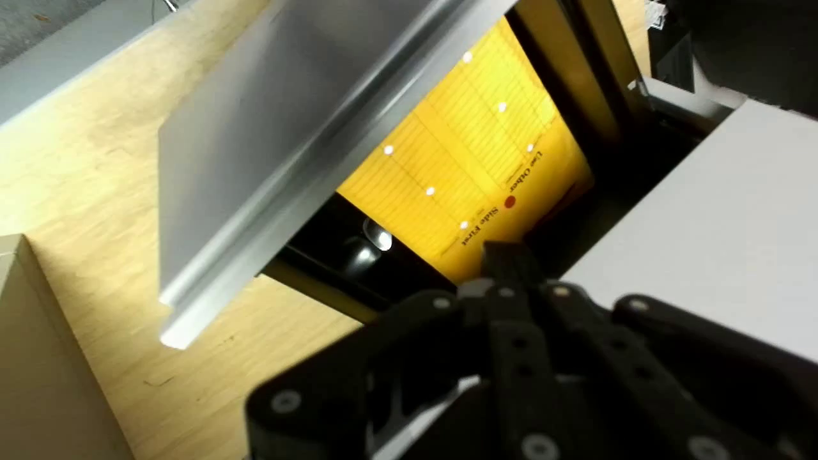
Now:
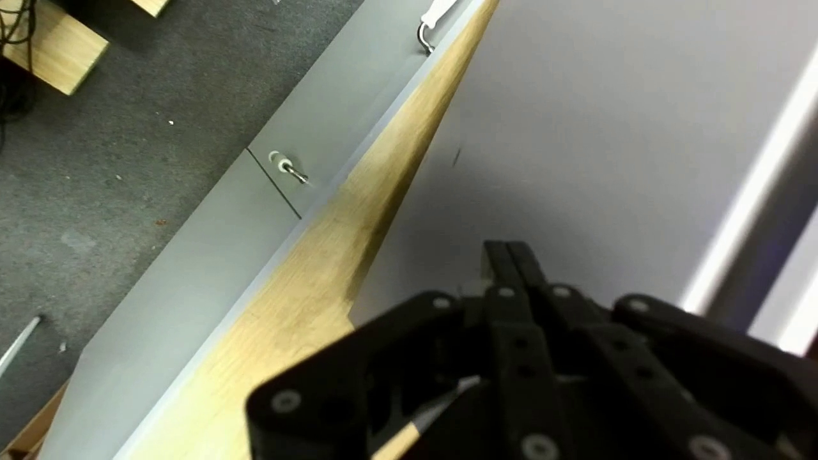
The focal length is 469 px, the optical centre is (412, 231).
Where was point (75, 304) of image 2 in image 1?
out of view
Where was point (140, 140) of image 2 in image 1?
out of view
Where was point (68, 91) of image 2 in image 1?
out of view
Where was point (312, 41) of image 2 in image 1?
out of view
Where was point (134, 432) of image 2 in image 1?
out of view
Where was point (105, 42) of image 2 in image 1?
out of view
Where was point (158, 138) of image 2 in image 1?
out of view
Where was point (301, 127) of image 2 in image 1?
out of view
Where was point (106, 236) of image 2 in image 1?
out of view
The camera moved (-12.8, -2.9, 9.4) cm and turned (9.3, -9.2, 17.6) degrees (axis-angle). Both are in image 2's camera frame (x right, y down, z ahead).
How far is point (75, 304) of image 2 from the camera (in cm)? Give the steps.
In image 1: out of view, so can't triangulate
Estimated depth: about 117.4 cm
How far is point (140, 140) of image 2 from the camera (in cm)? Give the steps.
In image 1: out of view, so can't triangulate
Estimated depth: about 112.7 cm
